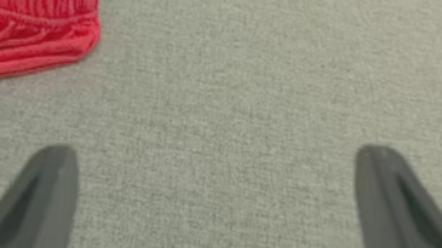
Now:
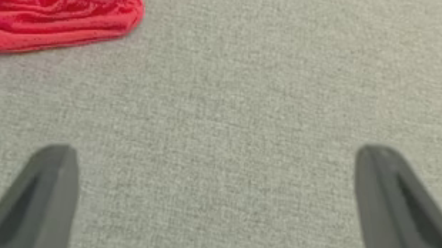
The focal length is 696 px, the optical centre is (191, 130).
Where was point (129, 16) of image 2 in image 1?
[84, 39]
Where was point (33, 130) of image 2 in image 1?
out of view
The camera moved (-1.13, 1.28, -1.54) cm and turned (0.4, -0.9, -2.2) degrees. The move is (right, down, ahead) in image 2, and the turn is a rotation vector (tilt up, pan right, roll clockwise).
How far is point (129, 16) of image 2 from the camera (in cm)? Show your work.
Same point in image 1: (84, 39)
Lens distortion: small
With the camera's turn undone = (84, 39) rotated by (-0.4, 0.9, 2.2) degrees = (99, 40)
Shift in x = 99 - 129 = -30 px
Pixels from centre = 99 - 191 = -92 px
Depth = (focal length * move right - pixels from centre * move ahead) / shift = (696 * (-1.13) - (-92) * (-1.54)) / (-30) = (-786.48 - 141.68) / (-30) = -928.16 / (-30) = 30.9 cm
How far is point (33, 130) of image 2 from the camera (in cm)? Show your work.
Same point in image 1: out of view, so can't triangulate
Depth by eye ≈ 25.7 cm
